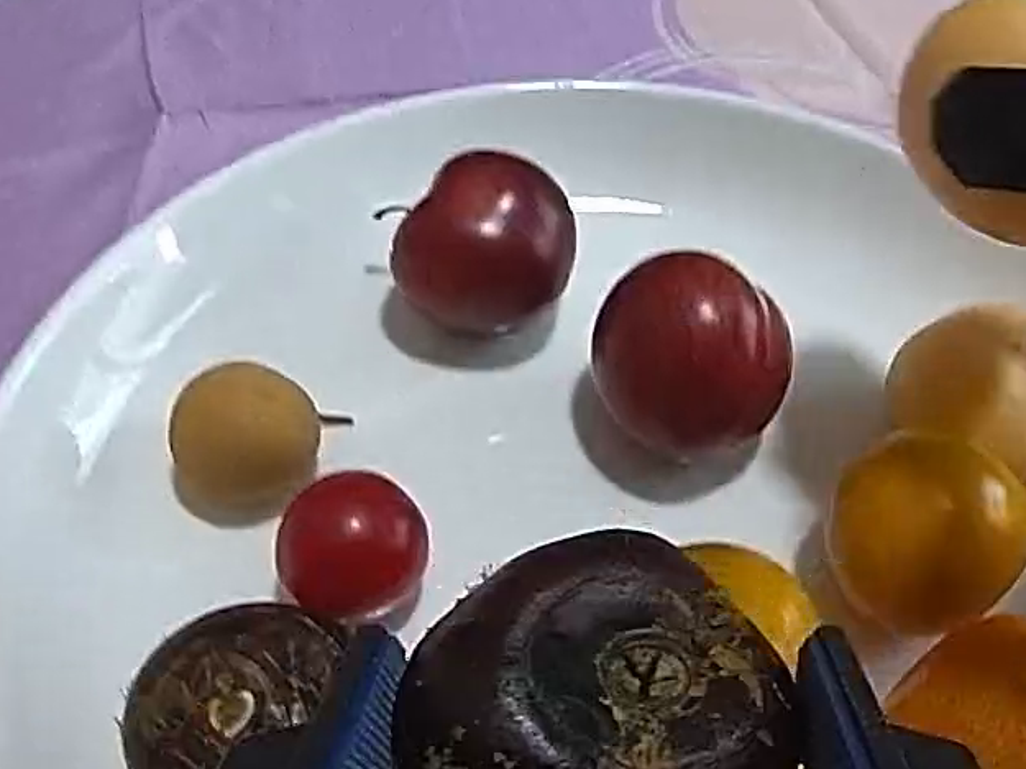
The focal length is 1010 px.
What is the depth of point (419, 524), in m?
0.174
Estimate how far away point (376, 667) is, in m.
0.110
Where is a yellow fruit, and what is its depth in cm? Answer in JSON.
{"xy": [987, 375], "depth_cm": 19.7}
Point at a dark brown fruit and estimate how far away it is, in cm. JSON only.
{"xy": [595, 709], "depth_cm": 10.5}
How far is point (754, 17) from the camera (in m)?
0.372
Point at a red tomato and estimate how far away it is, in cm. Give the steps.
Position in the image: (348, 552)
Edge pixels: (276, 547), (427, 547)
Apparent size = 427 - 276 = 151 px
Real size: about 2.6 cm
Distance from the camera = focal length * real size / apparent size = 1010 * 2.6 / 151 = 17.4 cm
